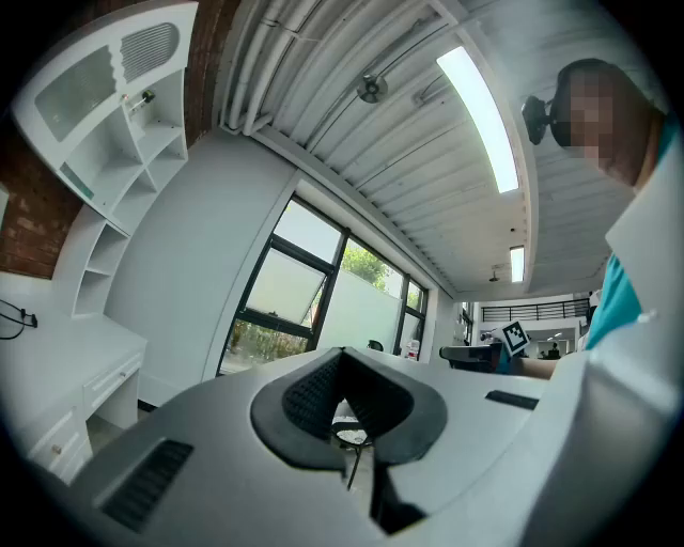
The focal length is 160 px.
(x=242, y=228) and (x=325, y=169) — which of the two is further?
(x=325, y=169)

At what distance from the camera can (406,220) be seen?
2.345m

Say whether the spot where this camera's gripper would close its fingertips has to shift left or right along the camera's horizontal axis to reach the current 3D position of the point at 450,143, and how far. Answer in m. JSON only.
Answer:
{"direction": "right", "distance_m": 1.038}

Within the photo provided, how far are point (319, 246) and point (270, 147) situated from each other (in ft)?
4.371

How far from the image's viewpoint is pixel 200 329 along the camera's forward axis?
974 mm

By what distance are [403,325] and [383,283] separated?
3.284ft

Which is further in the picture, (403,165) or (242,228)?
(403,165)

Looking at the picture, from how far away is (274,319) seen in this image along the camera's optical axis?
1.611 metres

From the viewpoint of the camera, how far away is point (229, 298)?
113.9 centimetres

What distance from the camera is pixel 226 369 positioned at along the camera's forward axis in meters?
1.313

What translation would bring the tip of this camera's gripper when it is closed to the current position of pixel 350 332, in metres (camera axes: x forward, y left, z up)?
(2.172, -0.120, -0.835)

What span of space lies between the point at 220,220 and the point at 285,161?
3.338 ft

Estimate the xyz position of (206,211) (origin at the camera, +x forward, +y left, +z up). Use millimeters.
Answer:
(1087, 1137, 521)

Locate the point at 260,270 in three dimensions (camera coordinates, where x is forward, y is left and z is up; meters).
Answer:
(1.738, 0.928, 0.018)

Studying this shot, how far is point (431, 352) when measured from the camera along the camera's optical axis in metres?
3.096

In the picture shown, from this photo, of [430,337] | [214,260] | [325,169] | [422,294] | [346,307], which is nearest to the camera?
[214,260]

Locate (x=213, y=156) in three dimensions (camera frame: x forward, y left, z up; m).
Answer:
(1.109, 1.232, 1.119)

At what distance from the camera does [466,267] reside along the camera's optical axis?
3025mm

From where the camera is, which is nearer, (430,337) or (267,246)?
(267,246)

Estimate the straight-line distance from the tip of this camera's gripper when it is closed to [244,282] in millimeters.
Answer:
1386

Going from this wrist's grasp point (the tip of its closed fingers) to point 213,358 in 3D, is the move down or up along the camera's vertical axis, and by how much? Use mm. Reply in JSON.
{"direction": "down", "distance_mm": 625}

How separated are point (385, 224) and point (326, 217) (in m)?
0.878

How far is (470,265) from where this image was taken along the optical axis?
2917 millimetres

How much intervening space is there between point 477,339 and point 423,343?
20.417ft

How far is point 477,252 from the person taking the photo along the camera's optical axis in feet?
8.135

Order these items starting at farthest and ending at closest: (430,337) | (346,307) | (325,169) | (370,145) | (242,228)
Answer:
(430,337) → (346,307) → (325,169) → (370,145) → (242,228)

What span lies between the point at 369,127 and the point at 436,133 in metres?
0.639
